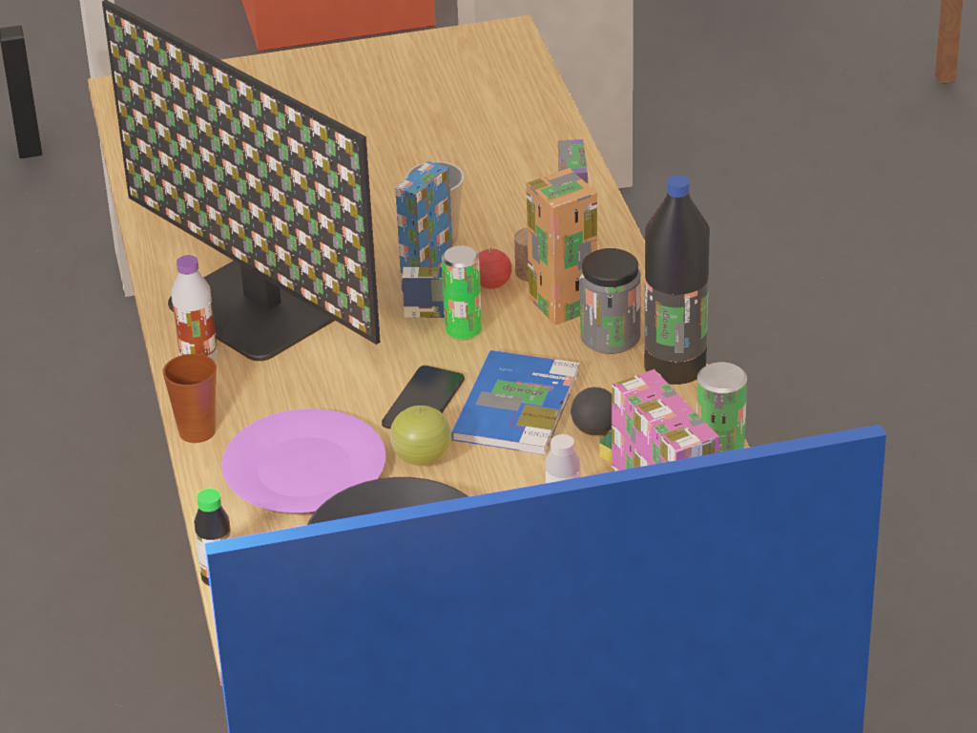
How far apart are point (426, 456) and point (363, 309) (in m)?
0.24

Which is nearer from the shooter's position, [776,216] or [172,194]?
[172,194]

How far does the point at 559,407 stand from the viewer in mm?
3612

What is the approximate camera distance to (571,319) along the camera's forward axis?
379.7 cm

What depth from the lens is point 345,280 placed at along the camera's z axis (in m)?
3.62

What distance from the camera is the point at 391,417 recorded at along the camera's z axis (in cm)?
361.5

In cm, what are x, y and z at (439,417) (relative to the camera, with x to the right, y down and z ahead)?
(-6.6, 6.9, 351.4)

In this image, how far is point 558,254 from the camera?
3716mm

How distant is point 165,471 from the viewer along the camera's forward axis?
4.51m

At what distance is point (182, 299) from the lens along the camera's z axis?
3667 millimetres

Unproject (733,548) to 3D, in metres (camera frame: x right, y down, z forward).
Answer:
(0.285, 0.211, 3.044)

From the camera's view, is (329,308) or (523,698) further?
(329,308)

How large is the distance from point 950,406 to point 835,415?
0.672ft

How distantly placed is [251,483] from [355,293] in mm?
308

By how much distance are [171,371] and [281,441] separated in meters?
0.18

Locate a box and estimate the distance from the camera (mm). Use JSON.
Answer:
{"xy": [424, 217], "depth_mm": 3777}

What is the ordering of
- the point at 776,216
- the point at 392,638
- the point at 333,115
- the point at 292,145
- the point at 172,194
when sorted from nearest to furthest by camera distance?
the point at 392,638 → the point at 292,145 → the point at 172,194 → the point at 333,115 → the point at 776,216

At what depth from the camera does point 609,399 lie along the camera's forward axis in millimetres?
3549
